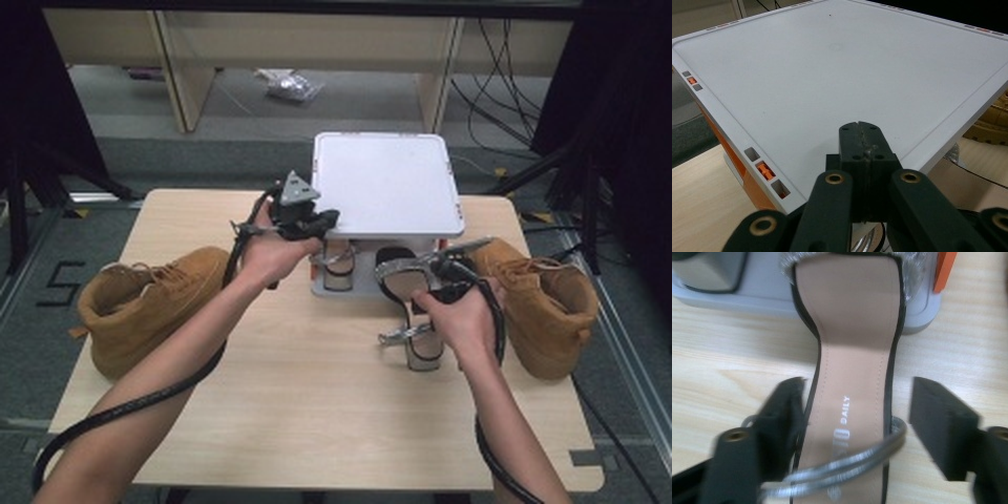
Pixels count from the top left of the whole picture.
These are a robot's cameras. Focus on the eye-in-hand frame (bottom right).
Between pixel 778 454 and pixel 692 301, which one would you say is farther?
pixel 692 301

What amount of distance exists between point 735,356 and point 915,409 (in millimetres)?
160

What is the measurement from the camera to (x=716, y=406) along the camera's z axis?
7.55 inches

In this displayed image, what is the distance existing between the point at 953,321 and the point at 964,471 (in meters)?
0.139

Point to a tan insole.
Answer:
(850, 373)

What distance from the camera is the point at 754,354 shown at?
0.195m

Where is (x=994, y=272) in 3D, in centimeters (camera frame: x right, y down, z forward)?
(12.4, -8.5, 18.3)

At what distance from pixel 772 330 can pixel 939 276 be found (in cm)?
13.8

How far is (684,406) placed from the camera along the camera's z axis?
19.5cm

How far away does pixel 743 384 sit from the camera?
19.2 cm

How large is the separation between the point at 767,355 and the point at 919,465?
148mm

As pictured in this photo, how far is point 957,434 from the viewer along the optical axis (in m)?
0.072

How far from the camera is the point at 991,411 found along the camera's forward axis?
16.9 centimetres

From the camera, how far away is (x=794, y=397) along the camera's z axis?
3.57 inches

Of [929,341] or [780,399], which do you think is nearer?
[780,399]

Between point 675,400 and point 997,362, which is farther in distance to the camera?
point 675,400

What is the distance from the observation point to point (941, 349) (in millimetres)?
179

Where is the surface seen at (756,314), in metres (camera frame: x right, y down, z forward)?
(-0.074, -0.056, 0.201)
